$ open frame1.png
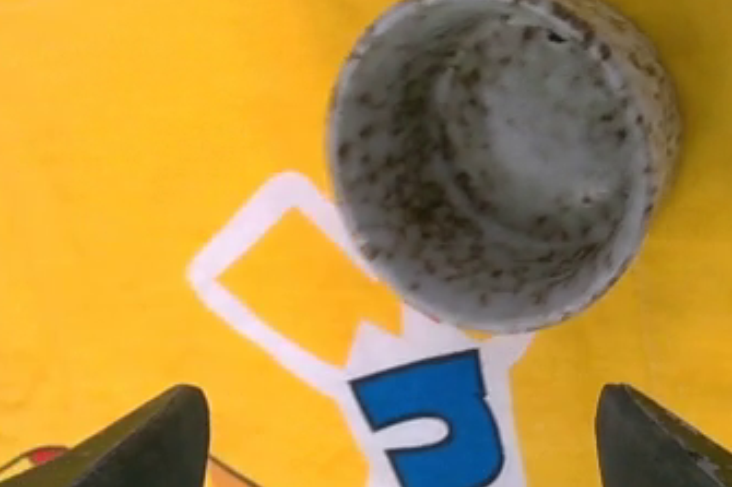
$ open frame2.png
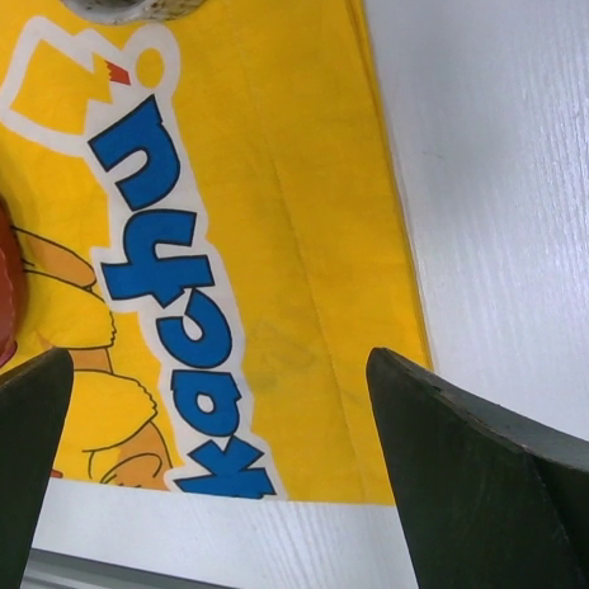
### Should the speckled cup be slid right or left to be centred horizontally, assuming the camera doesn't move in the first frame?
Left

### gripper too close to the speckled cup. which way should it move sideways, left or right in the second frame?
Right

